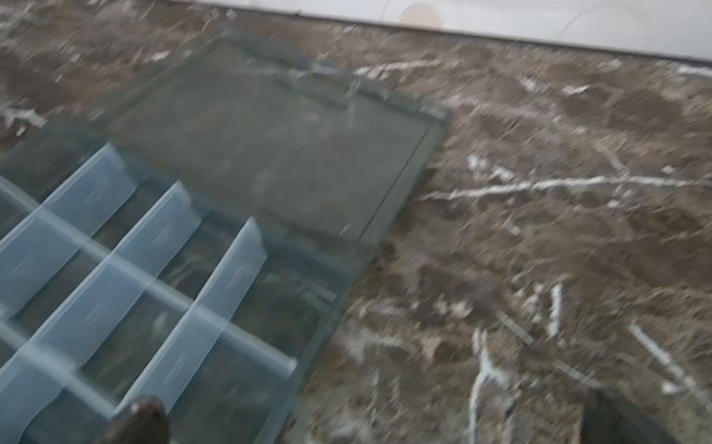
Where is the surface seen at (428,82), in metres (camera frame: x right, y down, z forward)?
(0.079, -0.142, 0.451)

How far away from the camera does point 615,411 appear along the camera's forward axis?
8.7cm

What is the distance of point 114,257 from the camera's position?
0.992 feet

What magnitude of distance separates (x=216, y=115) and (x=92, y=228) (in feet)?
0.480

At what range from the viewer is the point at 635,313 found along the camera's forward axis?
323 mm

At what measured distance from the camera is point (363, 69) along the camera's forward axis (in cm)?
46.6

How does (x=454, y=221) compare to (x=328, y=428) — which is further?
(x=454, y=221)

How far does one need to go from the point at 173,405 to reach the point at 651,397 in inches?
12.48

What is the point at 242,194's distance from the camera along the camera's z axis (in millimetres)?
387

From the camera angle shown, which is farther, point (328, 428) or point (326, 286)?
point (326, 286)

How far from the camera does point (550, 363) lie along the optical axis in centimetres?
30.9

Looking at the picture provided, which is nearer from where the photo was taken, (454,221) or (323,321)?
(323,321)

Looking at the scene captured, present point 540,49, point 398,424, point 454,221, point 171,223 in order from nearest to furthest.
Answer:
point 398,424 → point 171,223 → point 454,221 → point 540,49

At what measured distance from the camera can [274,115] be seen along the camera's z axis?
0.434 m

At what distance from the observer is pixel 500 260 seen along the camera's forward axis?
0.348m

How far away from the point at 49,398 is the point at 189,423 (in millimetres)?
92

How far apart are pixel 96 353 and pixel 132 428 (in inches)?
10.81

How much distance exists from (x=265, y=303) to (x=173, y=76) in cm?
27.6

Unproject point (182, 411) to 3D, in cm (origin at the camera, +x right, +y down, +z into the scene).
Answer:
(-11.1, 11.3, 30.4)

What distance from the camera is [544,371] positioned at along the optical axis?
30.6 cm

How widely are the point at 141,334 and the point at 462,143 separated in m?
0.305

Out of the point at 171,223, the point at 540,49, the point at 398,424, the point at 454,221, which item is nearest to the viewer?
the point at 398,424

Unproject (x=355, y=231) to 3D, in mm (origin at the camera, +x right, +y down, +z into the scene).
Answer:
(1, 6, 363)
